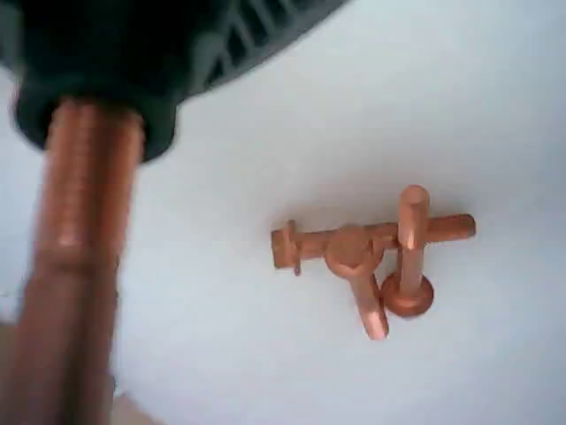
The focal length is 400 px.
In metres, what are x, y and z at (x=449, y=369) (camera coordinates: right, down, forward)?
(0.081, 0.081, 0.208)

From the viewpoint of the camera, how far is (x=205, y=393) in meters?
0.20

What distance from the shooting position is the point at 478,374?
0.21m

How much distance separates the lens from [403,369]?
20.6 cm

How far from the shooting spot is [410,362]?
20.7 cm

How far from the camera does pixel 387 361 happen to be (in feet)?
0.67

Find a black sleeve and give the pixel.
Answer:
(97,74)

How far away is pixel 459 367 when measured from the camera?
0.681 ft

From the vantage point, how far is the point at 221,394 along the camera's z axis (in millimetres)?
204

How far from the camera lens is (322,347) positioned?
176 millimetres
